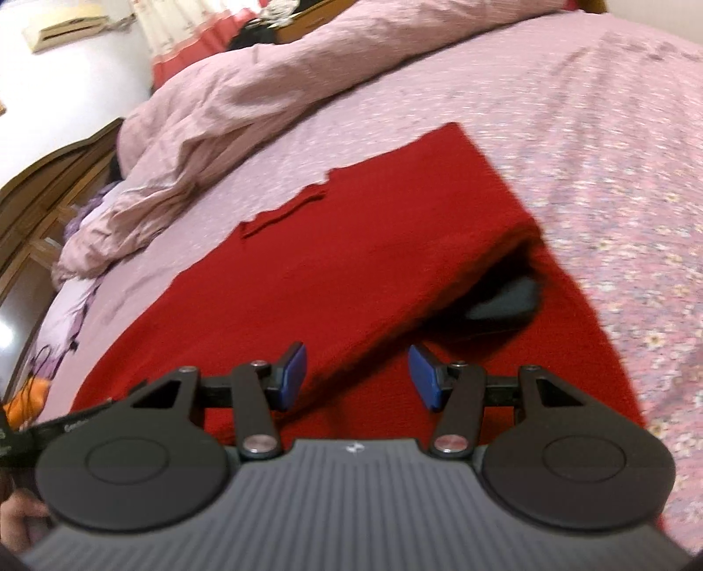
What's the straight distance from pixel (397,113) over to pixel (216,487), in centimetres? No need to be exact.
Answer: 47
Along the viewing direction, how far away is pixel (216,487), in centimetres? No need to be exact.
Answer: 4
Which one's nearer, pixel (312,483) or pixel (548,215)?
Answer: pixel (312,483)
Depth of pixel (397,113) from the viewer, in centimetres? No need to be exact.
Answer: 42
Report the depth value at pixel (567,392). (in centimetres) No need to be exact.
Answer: 7
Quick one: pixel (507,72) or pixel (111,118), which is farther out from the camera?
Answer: pixel (111,118)
